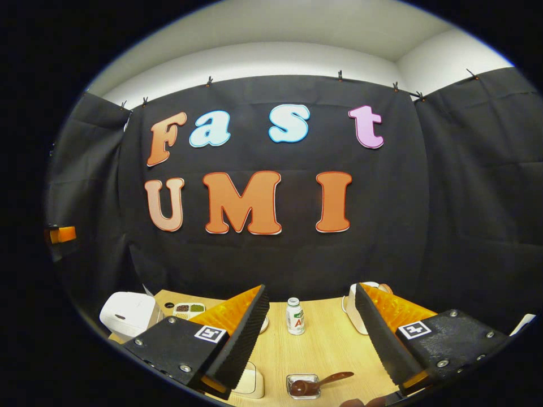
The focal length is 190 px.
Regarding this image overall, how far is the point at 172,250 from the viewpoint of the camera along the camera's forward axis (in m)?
0.891

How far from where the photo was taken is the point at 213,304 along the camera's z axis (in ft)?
2.424

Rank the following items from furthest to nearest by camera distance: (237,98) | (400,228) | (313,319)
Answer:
1. (237,98)
2. (400,228)
3. (313,319)

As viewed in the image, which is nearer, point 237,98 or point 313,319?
point 313,319

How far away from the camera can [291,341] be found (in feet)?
1.502

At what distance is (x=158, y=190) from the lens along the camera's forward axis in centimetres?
87.9

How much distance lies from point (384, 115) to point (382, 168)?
36.9cm

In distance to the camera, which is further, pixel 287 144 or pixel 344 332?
pixel 287 144

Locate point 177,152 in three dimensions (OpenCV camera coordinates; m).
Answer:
(-0.525, -0.311, 0.855)

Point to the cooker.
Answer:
[125, 314]

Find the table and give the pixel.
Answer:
(323, 347)

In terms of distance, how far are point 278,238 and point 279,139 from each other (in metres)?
0.523

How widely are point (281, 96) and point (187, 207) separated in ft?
2.633

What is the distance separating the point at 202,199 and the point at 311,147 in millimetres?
594

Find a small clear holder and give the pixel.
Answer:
[312,379]

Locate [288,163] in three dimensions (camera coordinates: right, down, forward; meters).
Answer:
(0.074, -0.208, 0.798)

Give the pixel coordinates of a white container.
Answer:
(247, 381)

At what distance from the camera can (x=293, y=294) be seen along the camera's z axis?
823mm

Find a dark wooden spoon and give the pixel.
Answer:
(335, 378)

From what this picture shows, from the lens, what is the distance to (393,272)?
0.753m

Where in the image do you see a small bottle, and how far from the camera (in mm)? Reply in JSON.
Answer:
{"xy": [295, 316], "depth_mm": 480}

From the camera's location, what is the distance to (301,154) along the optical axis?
79.1 cm

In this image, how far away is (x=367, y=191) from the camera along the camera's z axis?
0.766 m
